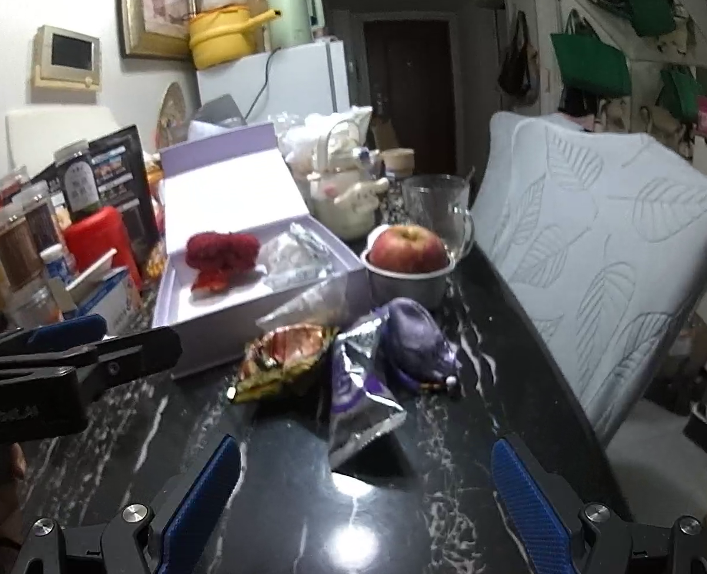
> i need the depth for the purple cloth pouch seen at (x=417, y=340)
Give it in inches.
11 in.
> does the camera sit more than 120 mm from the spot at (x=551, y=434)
Yes.
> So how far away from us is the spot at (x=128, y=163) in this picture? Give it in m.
0.52 m.
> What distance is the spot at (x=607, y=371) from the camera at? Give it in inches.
13 in.
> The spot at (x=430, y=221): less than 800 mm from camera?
Yes.
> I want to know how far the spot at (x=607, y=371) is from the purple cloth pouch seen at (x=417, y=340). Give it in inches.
10 in.
